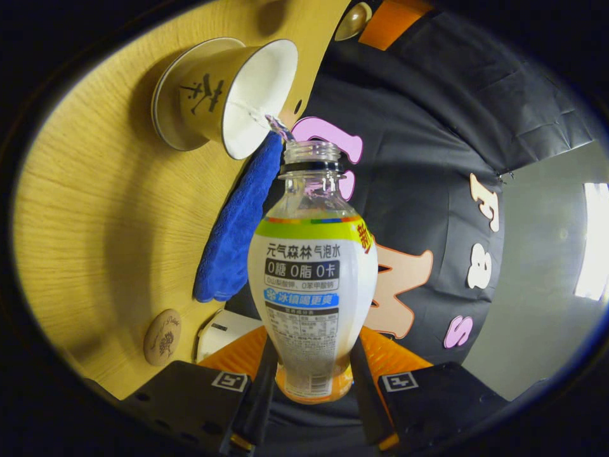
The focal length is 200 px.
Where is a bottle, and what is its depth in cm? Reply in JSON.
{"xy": [313, 265], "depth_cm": 7.1}
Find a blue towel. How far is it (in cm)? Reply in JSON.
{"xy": [211, 271], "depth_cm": 24.3}
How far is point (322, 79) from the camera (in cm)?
64.2
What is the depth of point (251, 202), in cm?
31.1
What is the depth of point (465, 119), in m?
0.670
